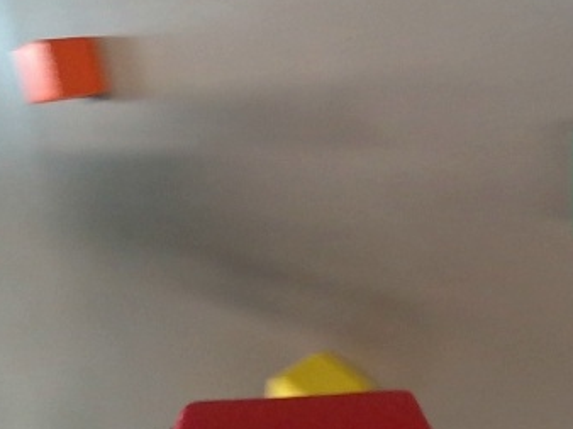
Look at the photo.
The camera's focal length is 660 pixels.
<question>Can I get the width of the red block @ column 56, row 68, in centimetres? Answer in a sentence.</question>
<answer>To fit around the red block @ column 56, row 68, the fingers should spread 5.2 cm.</answer>
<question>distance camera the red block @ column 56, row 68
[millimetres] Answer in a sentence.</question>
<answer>Relative to the camera, the red block @ column 56, row 68 sits at a depth of 564 mm.</answer>
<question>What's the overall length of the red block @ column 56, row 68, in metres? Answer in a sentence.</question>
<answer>Based on the photo, the length of the red block @ column 56, row 68 is estimated at 0.077 m.</answer>
